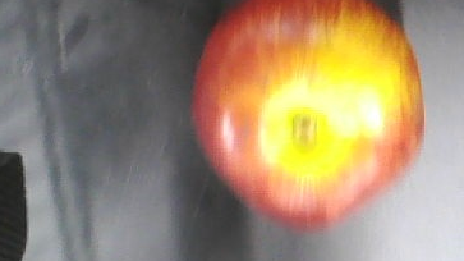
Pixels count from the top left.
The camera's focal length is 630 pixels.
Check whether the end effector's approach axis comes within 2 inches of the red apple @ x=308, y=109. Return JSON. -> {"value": true}
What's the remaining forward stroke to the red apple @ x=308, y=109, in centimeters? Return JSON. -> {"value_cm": 5.7}
